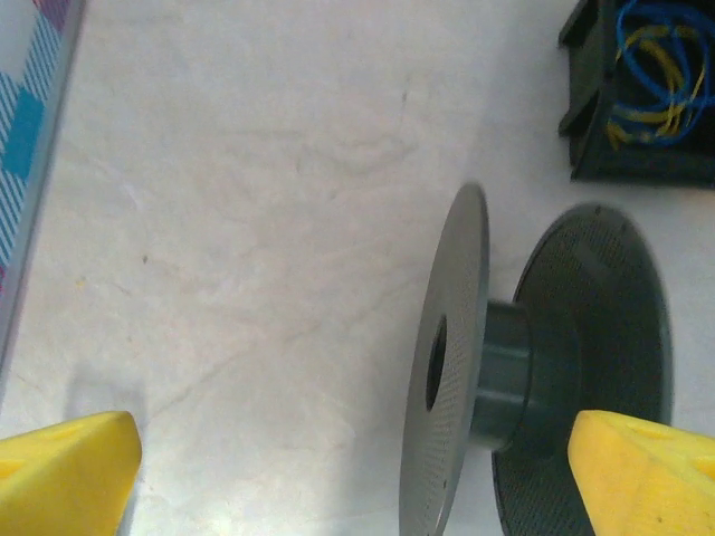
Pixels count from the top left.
**Question:** Okay, the spool at [525, 370] versus the box at [642, 101]: which one's closer to the camera?
A) the spool B) the box
**Answer:** A)

**Question:** What distance is there between the box at [642, 101] and the spool at [525, 370]?
A) 29.6 cm B) 8.5 cm C) 15.9 cm D) 4.6 cm
**Answer:** A)

**Question:** Quick one: the spot at pixel [572, 152] or the spot at pixel [36, 96], which is farther out from the camera?
A) the spot at pixel [572, 152] B) the spot at pixel [36, 96]
**Answer:** B)

**Question:** What's the depth to the spot at pixel [286, 288]?
A) 36.0 cm B) 16.9 cm C) 8.0 cm D) 76.6 cm
**Answer:** A)

**Question:** i need the depth for the spot at pixel [277, 507]
A) 9.2 cm B) 32.4 cm C) 17.2 cm D) 4.9 cm
**Answer:** B)

